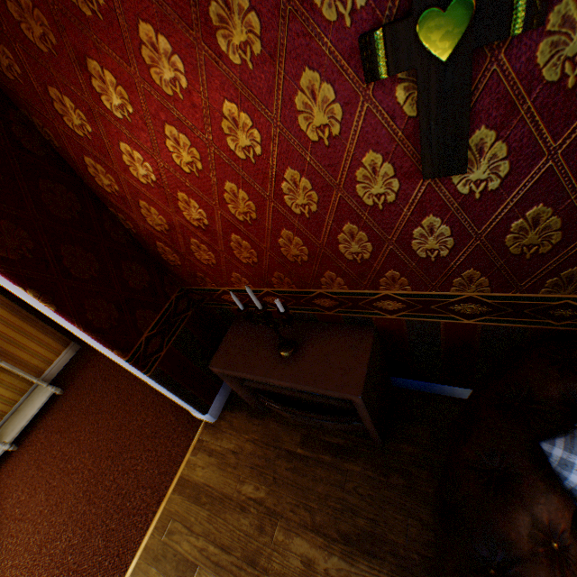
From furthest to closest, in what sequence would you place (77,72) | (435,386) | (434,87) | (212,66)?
(435,386) > (77,72) > (212,66) > (434,87)

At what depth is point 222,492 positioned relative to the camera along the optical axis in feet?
8.01

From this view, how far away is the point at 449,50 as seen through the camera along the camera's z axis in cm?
79

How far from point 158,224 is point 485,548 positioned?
2.24 m

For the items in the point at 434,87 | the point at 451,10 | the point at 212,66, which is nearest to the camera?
the point at 451,10

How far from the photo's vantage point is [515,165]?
0.98 m

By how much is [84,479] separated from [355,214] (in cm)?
379

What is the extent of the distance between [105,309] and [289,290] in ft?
4.18

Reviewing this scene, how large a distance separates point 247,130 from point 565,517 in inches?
73.1

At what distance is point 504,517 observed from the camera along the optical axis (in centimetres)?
101

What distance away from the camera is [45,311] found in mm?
1812

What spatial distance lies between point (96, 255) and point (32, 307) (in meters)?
3.34

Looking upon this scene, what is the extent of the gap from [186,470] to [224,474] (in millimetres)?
430

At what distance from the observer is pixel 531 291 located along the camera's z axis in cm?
133

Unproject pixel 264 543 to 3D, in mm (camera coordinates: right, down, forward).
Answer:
(-174, 1855, 2102)

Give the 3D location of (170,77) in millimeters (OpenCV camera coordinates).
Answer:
(-472, -845, 1158)

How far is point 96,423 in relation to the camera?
3.50 meters

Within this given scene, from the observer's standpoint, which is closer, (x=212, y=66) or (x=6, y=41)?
(x=212, y=66)

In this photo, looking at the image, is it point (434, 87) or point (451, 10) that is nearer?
point (451, 10)

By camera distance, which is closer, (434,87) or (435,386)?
(434,87)

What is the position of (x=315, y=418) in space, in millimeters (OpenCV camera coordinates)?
(205, 1003, 2221)

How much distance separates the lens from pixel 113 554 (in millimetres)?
2422

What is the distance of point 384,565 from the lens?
1805 millimetres
